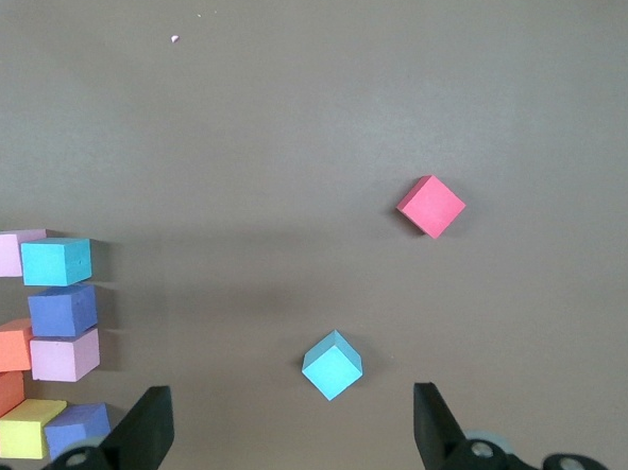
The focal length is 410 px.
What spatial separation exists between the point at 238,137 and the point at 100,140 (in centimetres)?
20.2

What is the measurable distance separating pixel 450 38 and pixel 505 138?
0.155 meters

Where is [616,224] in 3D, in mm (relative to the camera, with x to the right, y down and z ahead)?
(429, -15, 570)

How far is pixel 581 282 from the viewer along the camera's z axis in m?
0.584

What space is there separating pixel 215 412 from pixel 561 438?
1.763 ft

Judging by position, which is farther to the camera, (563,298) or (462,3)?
(563,298)

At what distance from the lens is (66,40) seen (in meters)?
0.580

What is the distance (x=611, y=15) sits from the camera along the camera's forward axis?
1.759 feet

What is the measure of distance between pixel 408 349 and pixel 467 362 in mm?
90

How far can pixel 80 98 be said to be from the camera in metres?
0.590

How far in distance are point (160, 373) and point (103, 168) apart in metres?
0.323

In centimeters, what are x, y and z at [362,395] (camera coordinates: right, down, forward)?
(7.5, 24.6, 62.4)

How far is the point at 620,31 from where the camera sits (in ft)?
1.765

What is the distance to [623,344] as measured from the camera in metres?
0.592

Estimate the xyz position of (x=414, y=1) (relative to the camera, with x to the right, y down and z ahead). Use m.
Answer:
(0.135, -0.313, 0.549)

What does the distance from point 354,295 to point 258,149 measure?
0.829ft

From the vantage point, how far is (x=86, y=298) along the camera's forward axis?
1.983ft

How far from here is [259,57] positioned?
22.41 inches

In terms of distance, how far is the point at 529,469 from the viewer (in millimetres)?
103
